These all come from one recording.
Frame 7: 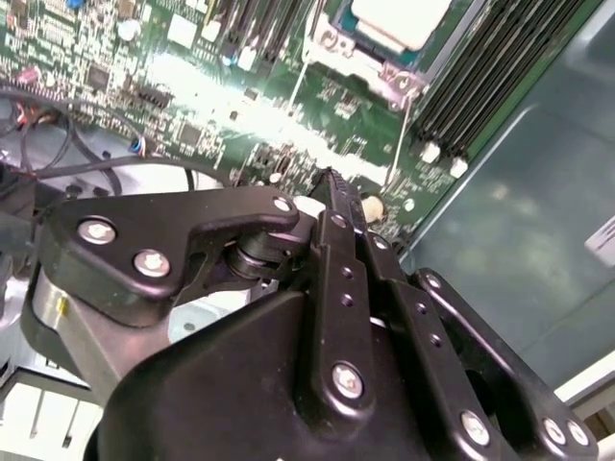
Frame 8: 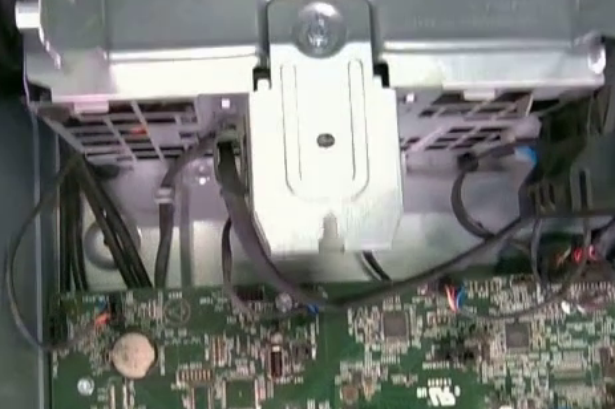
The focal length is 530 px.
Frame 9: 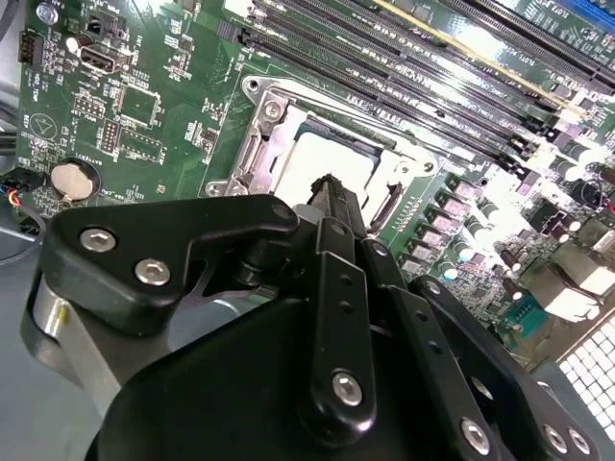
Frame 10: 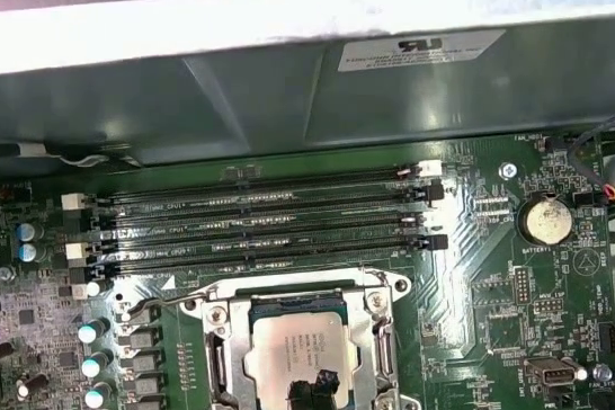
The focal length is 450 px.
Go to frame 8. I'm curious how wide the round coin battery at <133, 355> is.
0.9 inches
